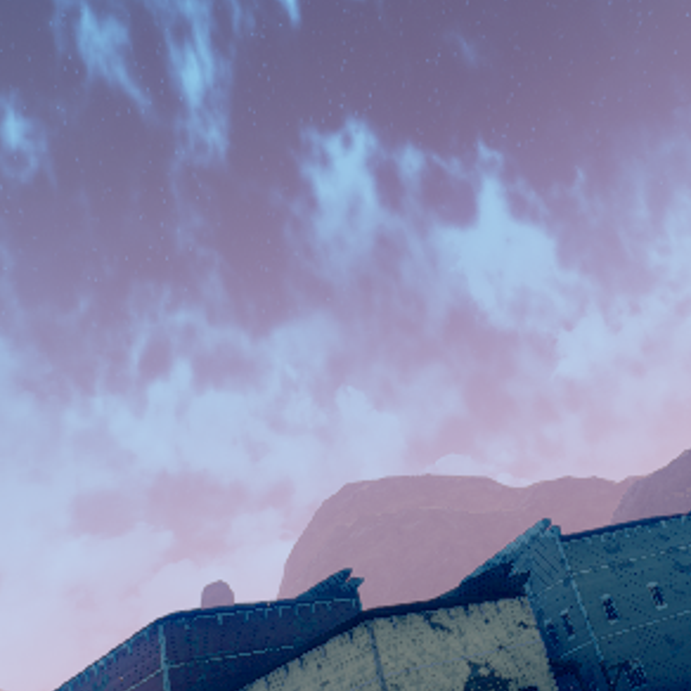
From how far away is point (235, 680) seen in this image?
38198 millimetres

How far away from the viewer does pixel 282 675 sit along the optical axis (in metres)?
33.4

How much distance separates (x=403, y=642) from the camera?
3029 centimetres

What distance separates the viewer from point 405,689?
2916 centimetres

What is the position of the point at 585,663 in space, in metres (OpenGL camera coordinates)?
(14.98, -19.59, -45.37)

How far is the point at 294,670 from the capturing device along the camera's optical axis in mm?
32835

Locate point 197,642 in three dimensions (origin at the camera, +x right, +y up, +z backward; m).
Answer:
(-6.56, -14.04, -38.15)

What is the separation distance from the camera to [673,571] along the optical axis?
160 feet

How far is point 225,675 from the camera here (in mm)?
38070

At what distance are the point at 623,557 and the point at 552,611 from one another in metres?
5.87

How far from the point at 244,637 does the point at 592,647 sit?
68.1 ft

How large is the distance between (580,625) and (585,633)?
0.53 metres

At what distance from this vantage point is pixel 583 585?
46310mm

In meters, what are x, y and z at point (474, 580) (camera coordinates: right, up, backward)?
(6.76, -11.89, -38.06)

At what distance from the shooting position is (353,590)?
4532cm
